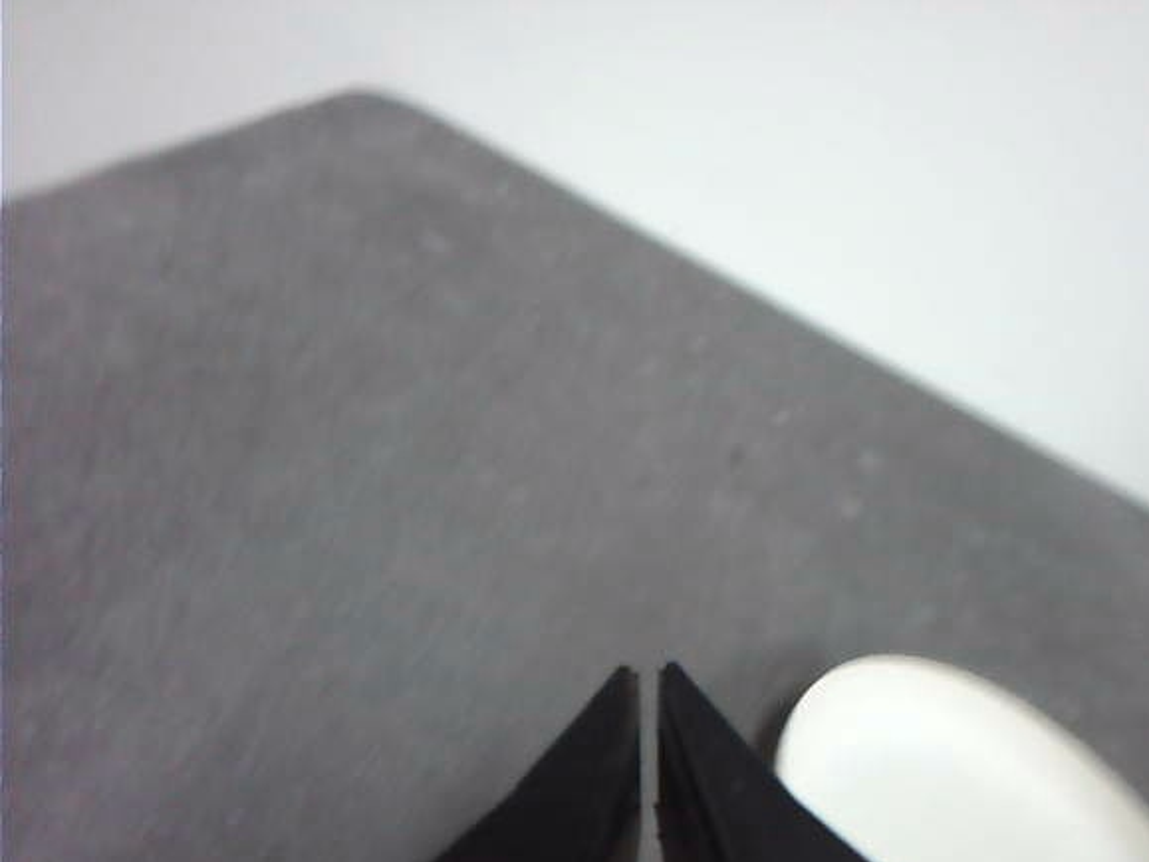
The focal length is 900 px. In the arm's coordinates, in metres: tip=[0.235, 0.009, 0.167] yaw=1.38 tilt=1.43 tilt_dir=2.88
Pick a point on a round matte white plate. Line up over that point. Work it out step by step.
Round matte white plate: pixel (989, 813)
Spot straight below the gripper: below the picture
Gap right in the picture ≈ 0.217 m
Gap up in the picture ≈ 0.160 m
Picture right, in the arm's axes = (cos(yaw), sin(yaw)) = (cos(1.38), sin(1.38)) = (0.190, 0.982)
Picture up, in the arm's axes = (-sin(yaw), cos(yaw)) = (-0.982, 0.190)
Move = gap right × picture right + gap up × picture up = 0.217 × (0.190, 0.982) + 0.160 × (-0.982, 0.190) = (-0.116, 0.243) m
New position = tip + move = (0.235, 0.009) + (-0.116, 0.243) = (0.119, 0.252) m
Length of the move = √((-0.116)² + 0.243²) = 0.269 m
Lined up before the move (within 0.02 m)? 0.269 ≥ 0.02, so no
